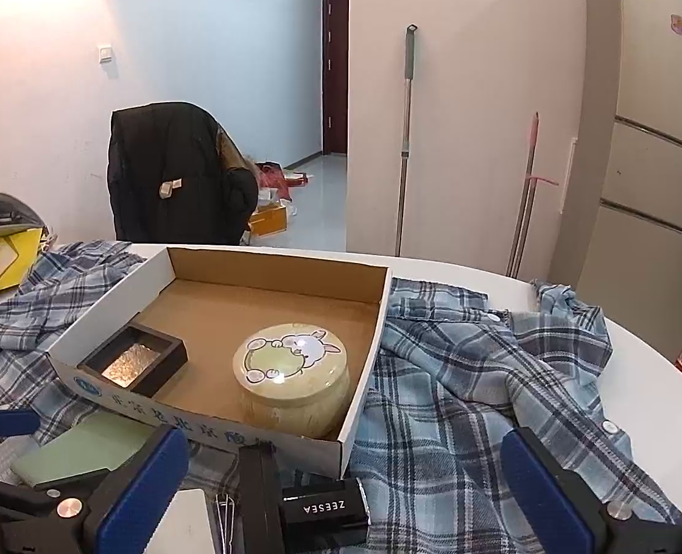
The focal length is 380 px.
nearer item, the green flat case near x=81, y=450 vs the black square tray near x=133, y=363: The green flat case.
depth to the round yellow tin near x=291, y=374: 20.8 centimeters.
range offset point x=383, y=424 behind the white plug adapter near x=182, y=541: 9.4 centimeters.
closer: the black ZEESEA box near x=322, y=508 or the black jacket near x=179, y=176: The black ZEESEA box.
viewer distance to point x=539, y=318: 29.9 centimeters.
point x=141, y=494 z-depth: 6.9 centimeters.
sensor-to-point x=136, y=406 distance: 20.7 centimeters.
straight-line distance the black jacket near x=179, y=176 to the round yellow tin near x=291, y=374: 136.1 centimeters.
